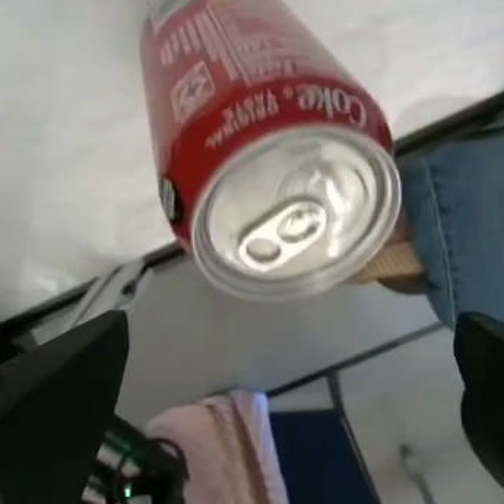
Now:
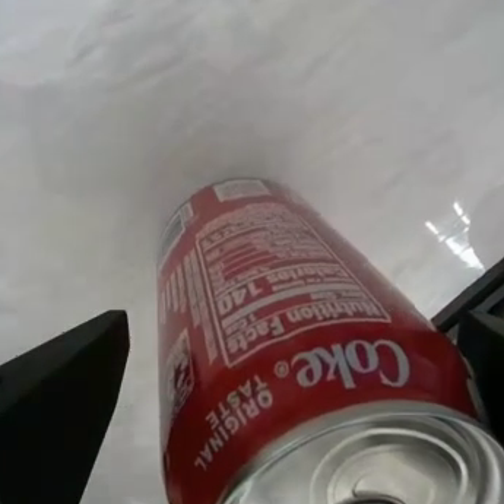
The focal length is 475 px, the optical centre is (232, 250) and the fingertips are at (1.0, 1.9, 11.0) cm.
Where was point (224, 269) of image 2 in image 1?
[239, 27]
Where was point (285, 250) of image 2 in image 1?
[286, 28]
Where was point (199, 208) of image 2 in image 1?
out of view
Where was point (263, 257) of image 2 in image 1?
[271, 27]
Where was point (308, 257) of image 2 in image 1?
[302, 37]
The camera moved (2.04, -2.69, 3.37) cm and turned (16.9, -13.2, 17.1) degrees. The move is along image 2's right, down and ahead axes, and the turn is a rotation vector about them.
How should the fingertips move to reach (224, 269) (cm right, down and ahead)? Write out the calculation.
Match in image 1: (239, 27)
Lens distortion: small
With the camera's turn undone = (239, 27) rotated by (-16.9, 13.2, -17.1) degrees = (302, 169)
Parallax in y = 169 - 269 = -100 px
Pixels from centre = 169 - 250 = -81 px
Depth = (focal length * move down - pixels from centre * move ahead) / parallax = (475 * (-2.69) - (-81) * 3.37) / (-100) = (-1277.75 - (-272.97)) / (-100) = -1004.78 / (-100) = 10.0 cm
Right of the camera = (x - centre x) * depth / focal length = (224 - 232) * 10.0 / 475 = -0.2 cm
Down from the camera = (y - centre y) * depth / focal length = (269 - 250) * 10.0 / 475 = 0.4 cm
From the fingertips = (right, down, depth) - fingertips = (-0.2, 0.4, 10.0) - (1.0, 1.9, 11.0) = (-1.2, -1.5, -1.0) cm
Between the fingers? maybe
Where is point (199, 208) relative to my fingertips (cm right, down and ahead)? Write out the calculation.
Match in image 1: out of view, so can't triangulate
Depth: about 15.1 cm
Right of the camera = (x - centre x) * depth / focal length = (199 - 232) * 15.1 / 475 = -1.0 cm
Down from the camera = (y - centre y) * depth / focal length = (208 - 250) * 15.1 / 475 = -1.3 cm
From the fingertips = (right, down, depth) - fingertips = (-1.0, -1.3, 15.1) - (1.0, 1.9, 11.0) = (-2.0, -3.2, 4.1) cm
Between the fingers? no
